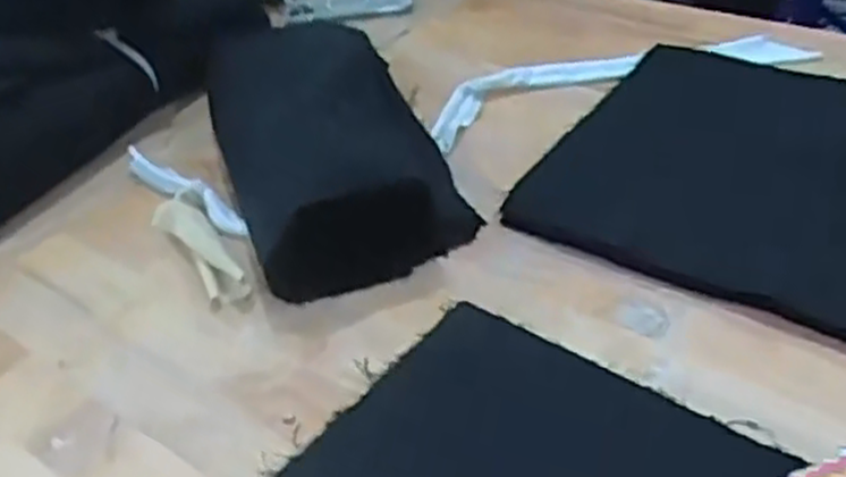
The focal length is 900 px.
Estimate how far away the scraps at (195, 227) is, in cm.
76.2
